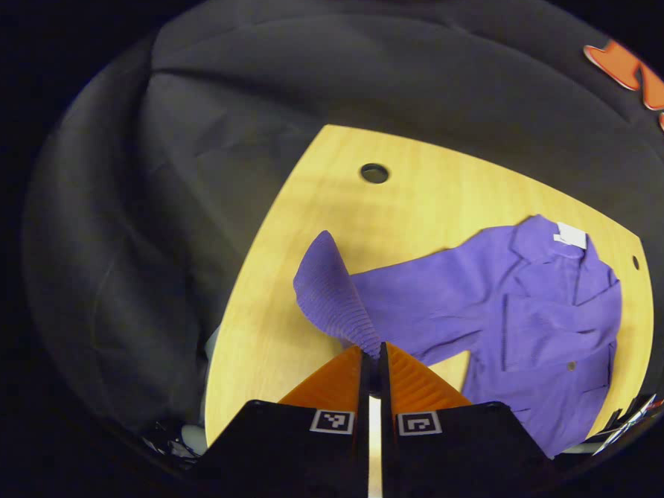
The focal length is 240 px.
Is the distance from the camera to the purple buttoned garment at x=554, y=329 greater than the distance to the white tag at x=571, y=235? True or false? False
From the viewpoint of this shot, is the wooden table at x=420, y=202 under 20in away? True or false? True
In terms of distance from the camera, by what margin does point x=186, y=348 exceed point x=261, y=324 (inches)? Approximately 15.6in
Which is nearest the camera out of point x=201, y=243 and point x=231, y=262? Point x=201, y=243
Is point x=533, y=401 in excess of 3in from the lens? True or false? True
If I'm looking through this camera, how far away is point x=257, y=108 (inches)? Approximately 18.3in
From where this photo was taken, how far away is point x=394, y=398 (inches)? Approximately 3.0in
